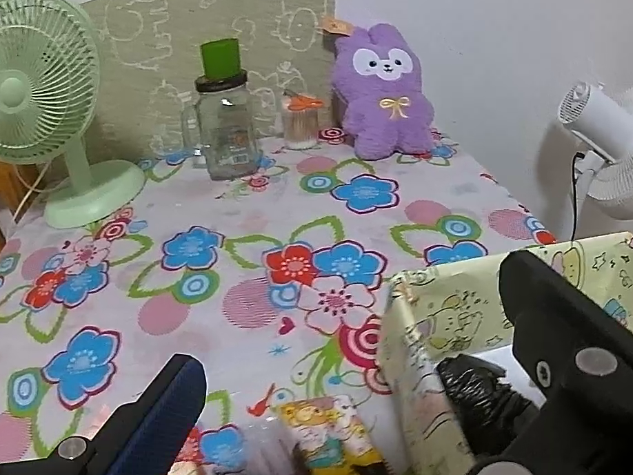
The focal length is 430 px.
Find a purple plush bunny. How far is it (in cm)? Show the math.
Position in the image: (385, 94)
Endpoints: (342, 101), (422, 85)
Span in the image = sqrt((422 - 342)**2 + (101 - 85)**2) = 82 px
Real span ~ 12.1 cm
Depth = focal length * real span / span in the image = 430 * 12.1 / 82 = 63.5 cm
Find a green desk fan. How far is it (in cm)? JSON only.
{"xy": [30, 101], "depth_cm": 33.3}
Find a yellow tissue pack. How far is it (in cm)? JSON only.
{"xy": [337, 453], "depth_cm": 21.9}
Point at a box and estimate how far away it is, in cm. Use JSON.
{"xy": [430, 322], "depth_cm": 27.1}
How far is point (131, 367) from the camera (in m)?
0.300
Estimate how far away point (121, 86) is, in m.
0.557
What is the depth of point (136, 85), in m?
0.566
